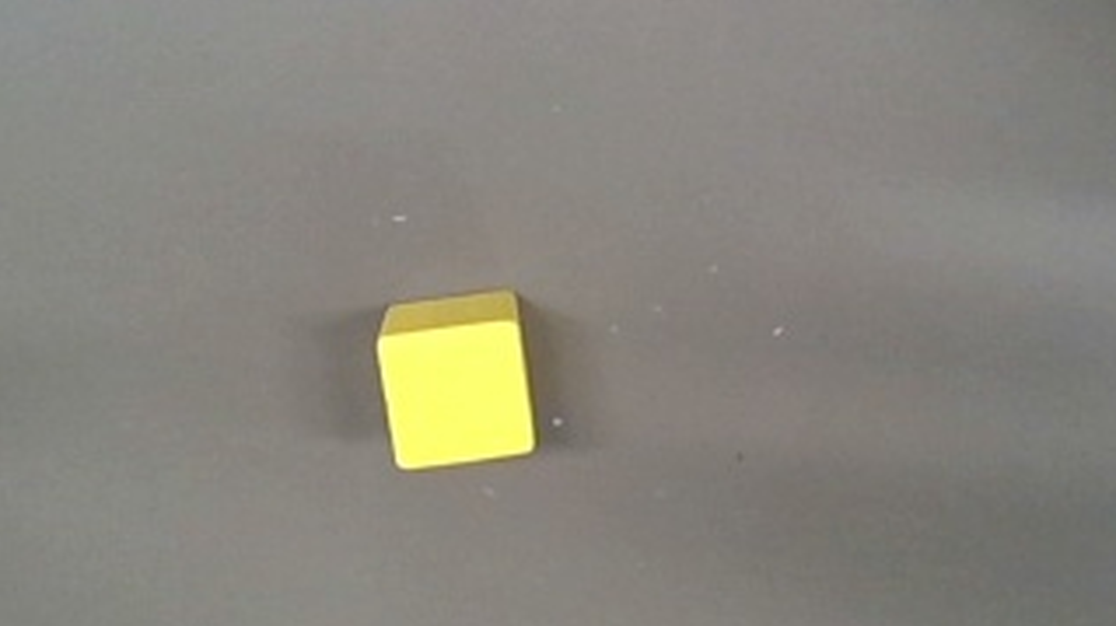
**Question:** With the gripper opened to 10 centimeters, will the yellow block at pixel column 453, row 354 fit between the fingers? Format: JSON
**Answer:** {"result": true}

